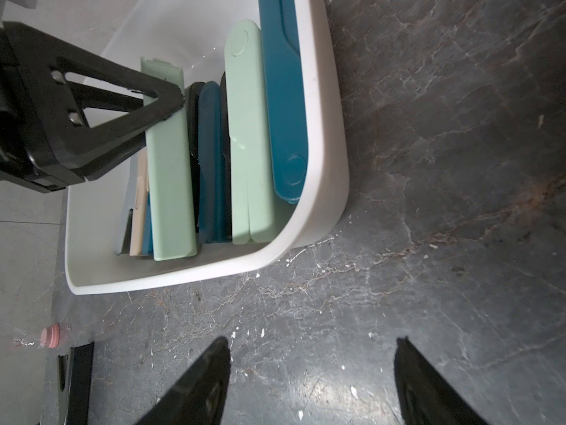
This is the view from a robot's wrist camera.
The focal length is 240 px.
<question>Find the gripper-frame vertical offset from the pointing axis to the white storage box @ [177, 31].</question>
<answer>up 13.4 centimetres</answer>
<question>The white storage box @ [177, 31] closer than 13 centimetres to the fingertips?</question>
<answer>no</answer>
